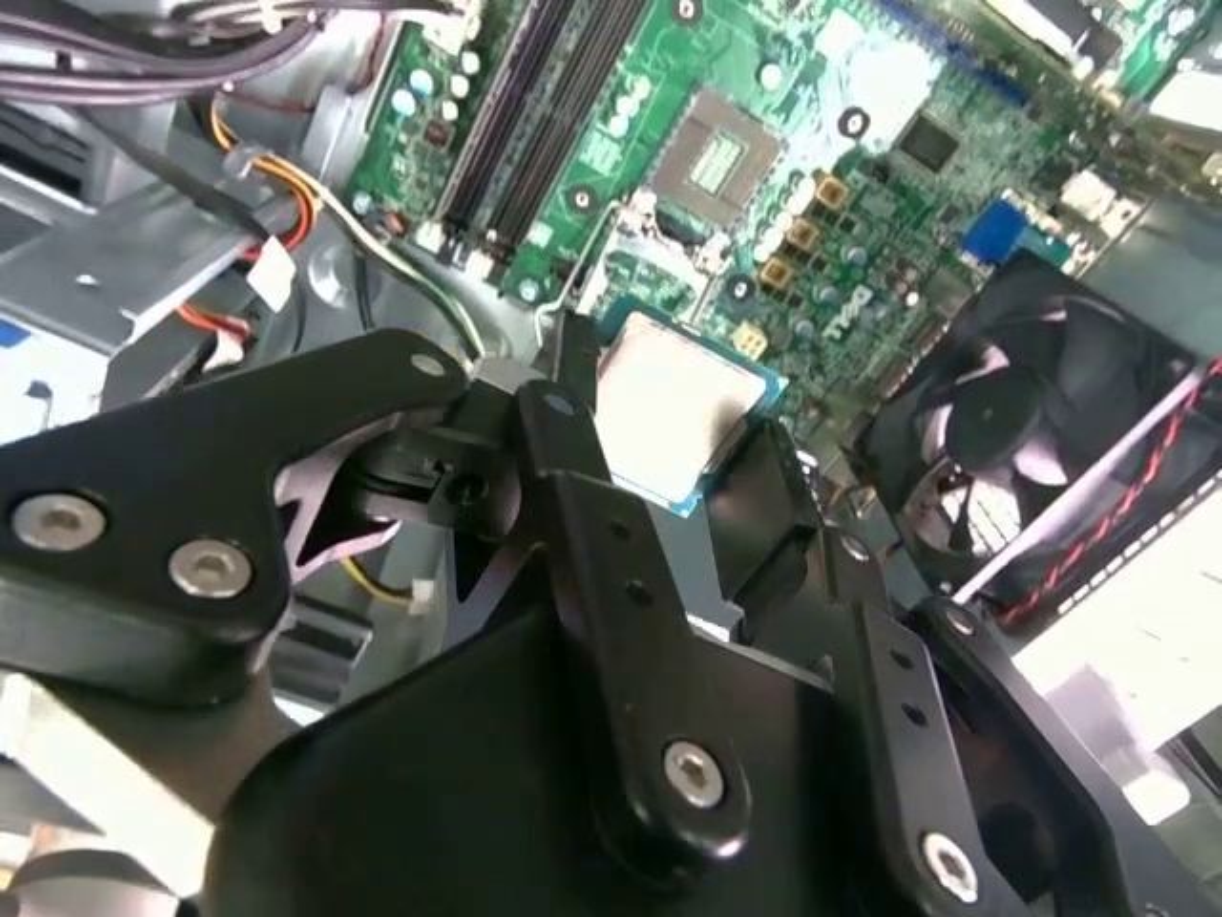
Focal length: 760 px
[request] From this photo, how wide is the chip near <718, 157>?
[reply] about 3.6 centimeters
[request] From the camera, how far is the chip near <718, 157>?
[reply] about 28.5 centimeters
